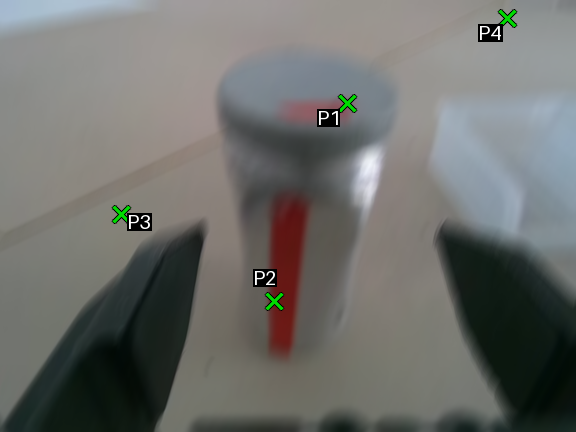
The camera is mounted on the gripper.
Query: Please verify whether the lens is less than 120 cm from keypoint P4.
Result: Yes.
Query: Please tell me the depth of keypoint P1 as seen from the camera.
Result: 9.0 cm.
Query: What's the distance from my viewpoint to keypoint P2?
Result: 12.5 cm.
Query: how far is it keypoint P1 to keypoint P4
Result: 63.1 cm.
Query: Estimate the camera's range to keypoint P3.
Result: 20.8 cm.
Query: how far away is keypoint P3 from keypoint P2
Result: 13.0 cm.
